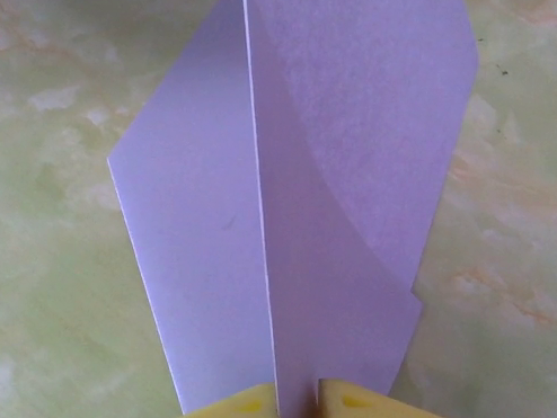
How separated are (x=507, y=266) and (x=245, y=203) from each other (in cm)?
8.6

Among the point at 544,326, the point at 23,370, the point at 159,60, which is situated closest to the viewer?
the point at 23,370

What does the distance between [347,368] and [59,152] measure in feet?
0.342

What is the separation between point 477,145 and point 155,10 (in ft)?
0.407

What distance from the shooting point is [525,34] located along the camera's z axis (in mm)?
179

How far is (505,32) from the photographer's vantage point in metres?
0.178

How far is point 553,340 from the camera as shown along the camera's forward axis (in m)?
0.130

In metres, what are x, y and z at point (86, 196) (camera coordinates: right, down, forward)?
(-0.056, -0.004, 0.130)

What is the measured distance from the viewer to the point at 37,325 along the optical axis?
0.376 ft

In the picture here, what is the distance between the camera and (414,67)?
16.2 cm

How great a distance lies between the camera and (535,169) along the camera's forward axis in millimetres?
154

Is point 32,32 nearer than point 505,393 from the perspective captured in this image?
No

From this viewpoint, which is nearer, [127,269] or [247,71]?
[127,269]

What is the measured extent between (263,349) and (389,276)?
43 mm

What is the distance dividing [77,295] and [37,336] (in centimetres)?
1.4

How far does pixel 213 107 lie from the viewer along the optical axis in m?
0.145

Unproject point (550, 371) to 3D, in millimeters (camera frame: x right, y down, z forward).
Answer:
(82, 49, 126)

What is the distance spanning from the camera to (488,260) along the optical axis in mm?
137

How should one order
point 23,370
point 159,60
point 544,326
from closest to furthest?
1. point 23,370
2. point 544,326
3. point 159,60

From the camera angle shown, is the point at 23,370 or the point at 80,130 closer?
the point at 23,370

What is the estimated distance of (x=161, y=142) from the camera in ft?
0.455

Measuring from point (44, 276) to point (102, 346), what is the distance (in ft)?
0.082

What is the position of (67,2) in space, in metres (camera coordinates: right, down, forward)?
(-0.073, -0.071, 0.156)
